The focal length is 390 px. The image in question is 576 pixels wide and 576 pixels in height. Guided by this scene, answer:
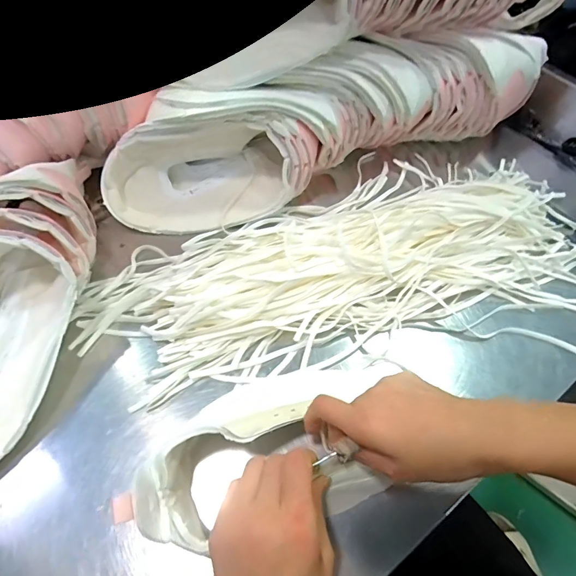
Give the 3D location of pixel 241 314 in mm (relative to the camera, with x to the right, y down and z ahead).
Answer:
(-49, 28, 412)

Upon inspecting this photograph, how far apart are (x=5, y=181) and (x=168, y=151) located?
18.1cm

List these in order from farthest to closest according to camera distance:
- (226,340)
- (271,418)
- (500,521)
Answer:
(500,521)
(226,340)
(271,418)

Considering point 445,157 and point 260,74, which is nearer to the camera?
point 260,74

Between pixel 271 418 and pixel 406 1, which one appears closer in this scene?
pixel 271 418

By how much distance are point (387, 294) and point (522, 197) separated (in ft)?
0.748

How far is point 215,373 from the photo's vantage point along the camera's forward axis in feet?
1.318

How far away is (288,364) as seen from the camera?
0.407 m

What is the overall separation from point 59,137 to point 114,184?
0.074 metres

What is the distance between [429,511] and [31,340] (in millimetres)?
406

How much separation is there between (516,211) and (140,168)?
1.555ft

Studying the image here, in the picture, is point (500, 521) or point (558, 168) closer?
point (558, 168)

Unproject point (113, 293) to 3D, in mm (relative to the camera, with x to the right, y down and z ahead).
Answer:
(-199, 6, 450)

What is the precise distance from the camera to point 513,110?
1.832 ft

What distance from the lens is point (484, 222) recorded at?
0.483 meters

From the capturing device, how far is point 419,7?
1.496 ft

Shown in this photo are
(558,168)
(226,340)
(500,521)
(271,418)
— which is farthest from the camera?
(500,521)

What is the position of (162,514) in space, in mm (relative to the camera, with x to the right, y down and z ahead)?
(-92, 166, 289)

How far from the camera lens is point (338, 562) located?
0.326m

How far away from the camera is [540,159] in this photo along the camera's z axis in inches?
23.67

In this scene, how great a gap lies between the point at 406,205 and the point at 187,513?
396 mm

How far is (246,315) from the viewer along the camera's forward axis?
41.2cm

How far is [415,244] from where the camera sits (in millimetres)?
465
